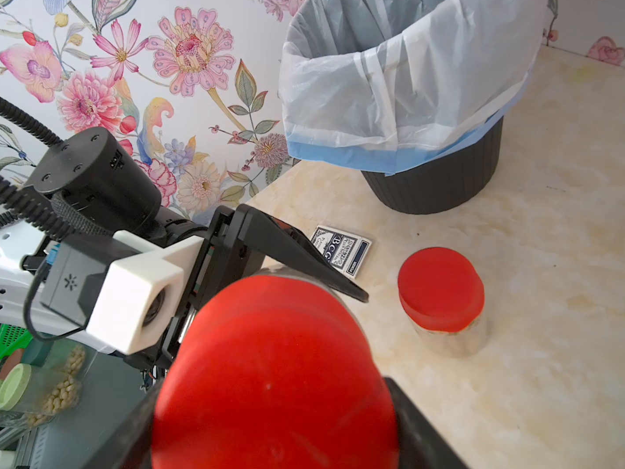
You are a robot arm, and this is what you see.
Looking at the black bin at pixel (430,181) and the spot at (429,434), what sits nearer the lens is the spot at (429,434).
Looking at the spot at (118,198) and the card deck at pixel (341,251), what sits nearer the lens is the spot at (118,198).
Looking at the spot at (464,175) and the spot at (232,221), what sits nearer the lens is the spot at (232,221).
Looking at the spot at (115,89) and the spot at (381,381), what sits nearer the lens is the spot at (381,381).
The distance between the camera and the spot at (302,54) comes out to thirty-seven centimetres.
